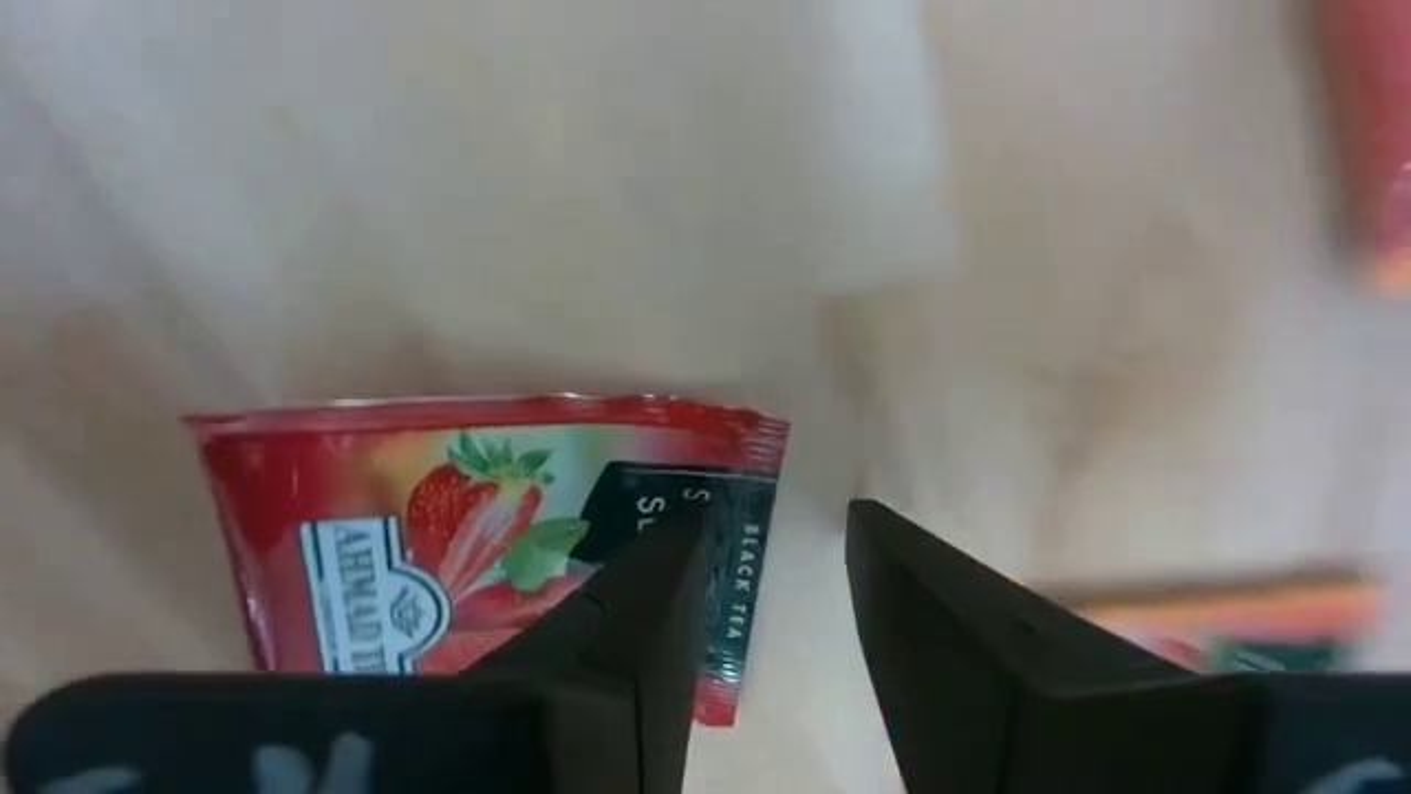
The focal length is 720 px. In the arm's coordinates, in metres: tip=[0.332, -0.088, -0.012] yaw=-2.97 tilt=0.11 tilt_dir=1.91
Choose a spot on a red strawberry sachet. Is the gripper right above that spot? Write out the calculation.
Red strawberry sachet: at (424, 514)
Spot straight below the gripper: (783, 525)
Error right in the picture ≈ -0.048 m
Error up in the picture ≈ 0.011 m
Picture right, in the arm's axes = (cos(yaw), sin(yaw)) = (cos(-2.97), sin(-2.97)) = (-0.985, -0.171)
Picture up, in the arm's axes = (-sin(yaw), cos(yaw)) = (0.171, -0.985)
Move = error right * picture right + error up * picture up = -0.048 * (-0.985, -0.171) + 0.011 * (0.171, -0.985) = (0.049, -0.003) m
Goal = tip + move = (0.332, -0.088) + (0.049, -0.003) = (0.381, -0.091) m
Length of the move = sqrt(0.049^2 + (-0.003)^2) = 0.049 m
Lined up (within 0.02 m)? 0.049 >= 0.02, so no
